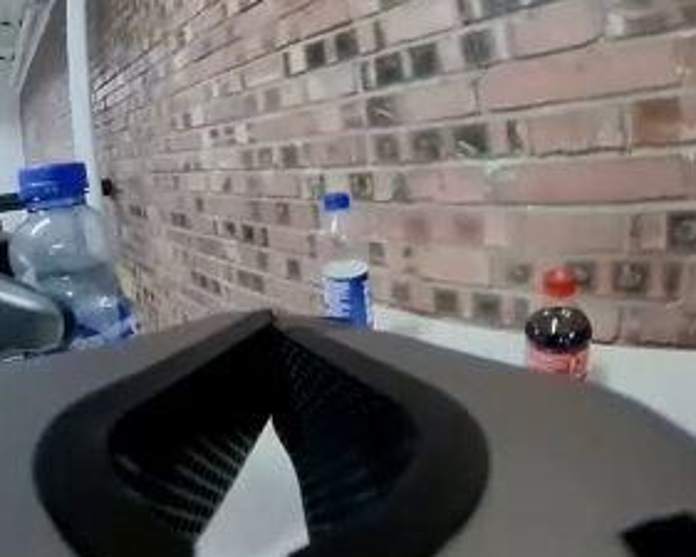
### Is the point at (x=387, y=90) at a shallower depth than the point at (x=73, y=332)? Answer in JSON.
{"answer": false}

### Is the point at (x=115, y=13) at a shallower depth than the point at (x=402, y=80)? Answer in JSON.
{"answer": false}

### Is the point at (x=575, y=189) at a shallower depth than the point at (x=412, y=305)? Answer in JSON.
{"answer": true}

